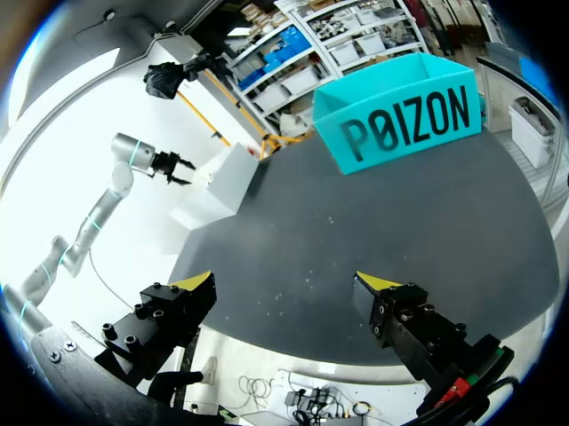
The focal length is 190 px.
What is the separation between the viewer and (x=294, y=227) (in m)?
0.430

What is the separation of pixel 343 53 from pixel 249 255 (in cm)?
212.9

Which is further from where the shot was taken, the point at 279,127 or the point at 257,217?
the point at 279,127

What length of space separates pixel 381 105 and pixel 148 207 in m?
1.783

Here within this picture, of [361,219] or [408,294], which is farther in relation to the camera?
[361,219]

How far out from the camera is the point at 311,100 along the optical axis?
2152mm

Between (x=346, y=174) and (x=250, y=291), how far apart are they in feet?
1.155

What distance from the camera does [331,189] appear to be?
433 millimetres

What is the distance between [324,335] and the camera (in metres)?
0.238

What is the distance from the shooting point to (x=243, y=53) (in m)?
1.647

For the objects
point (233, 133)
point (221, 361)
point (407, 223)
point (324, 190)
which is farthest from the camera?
point (233, 133)

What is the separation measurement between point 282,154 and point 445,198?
0.596m

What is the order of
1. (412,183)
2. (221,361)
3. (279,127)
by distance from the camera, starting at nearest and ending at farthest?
1. (412,183)
2. (221,361)
3. (279,127)

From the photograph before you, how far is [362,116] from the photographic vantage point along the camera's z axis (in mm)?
308

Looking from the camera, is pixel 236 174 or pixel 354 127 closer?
pixel 354 127

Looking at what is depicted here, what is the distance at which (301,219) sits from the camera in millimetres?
432

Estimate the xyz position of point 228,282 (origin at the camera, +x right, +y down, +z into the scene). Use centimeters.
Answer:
(-14.6, 18.7, 44.7)

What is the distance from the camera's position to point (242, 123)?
2.250 metres

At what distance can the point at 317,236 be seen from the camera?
373 millimetres

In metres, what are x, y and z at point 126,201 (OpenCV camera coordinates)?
(-1.366, -0.081, 1.192)

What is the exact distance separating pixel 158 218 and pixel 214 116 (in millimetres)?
1398

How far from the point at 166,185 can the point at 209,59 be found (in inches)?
57.96

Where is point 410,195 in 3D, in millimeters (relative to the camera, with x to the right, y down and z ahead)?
(230, -27, 291)
